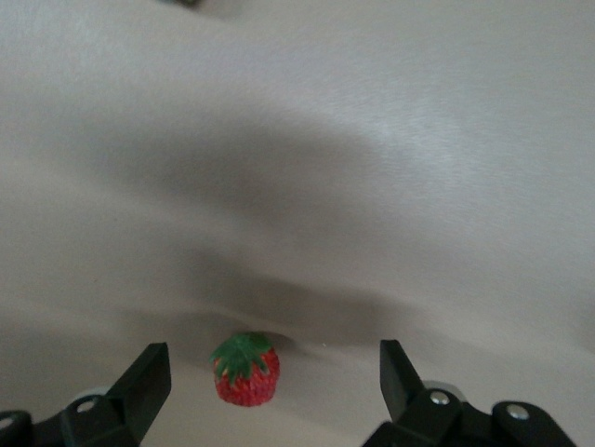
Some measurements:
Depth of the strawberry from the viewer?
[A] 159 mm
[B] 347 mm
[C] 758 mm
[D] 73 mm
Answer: [A] 159 mm
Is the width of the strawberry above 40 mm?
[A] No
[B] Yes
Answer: [A] No
